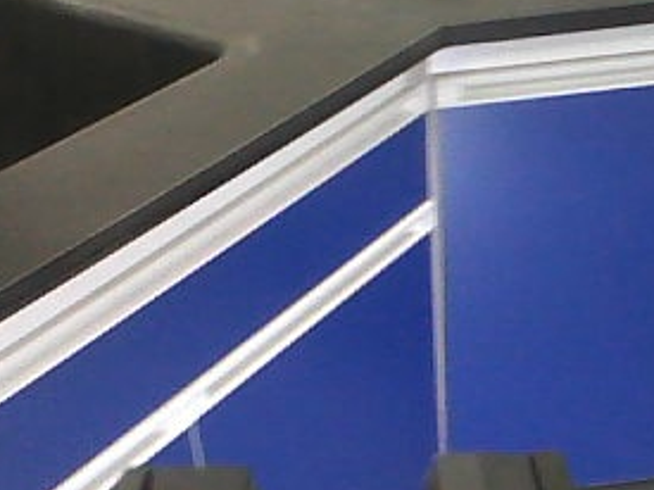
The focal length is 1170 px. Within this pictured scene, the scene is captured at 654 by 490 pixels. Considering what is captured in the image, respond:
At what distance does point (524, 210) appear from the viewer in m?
1.288

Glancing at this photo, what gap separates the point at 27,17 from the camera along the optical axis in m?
1.303

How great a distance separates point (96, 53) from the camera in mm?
1258

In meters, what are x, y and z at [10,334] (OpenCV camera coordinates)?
(-0.225, 0.064, 0.838)

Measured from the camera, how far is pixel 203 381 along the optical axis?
3.417ft

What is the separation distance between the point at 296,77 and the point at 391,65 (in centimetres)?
9.5

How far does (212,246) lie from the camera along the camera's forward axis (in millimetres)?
996

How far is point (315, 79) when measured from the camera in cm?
105.4

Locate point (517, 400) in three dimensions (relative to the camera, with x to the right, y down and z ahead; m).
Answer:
(0.234, 0.192, 1.437)

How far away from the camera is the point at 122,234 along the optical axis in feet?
2.885

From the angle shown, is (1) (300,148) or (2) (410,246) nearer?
(1) (300,148)

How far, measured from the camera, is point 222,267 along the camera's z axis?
1.018 m

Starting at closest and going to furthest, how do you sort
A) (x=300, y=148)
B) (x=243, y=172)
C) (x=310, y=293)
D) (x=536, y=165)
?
(x=243, y=172) < (x=300, y=148) < (x=310, y=293) < (x=536, y=165)

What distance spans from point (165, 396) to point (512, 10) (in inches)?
19.82

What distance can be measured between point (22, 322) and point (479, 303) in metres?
0.643

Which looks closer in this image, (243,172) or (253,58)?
(243,172)

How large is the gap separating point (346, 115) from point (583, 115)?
0.956ft

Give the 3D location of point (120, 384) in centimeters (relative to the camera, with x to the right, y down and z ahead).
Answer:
(-16.8, 11.3, 95.5)

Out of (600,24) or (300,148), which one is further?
(600,24)

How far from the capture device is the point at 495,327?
1371mm

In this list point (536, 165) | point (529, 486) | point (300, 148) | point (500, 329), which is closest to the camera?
point (529, 486)

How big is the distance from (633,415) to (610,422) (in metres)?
0.031

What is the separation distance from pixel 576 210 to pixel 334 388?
33.6 cm
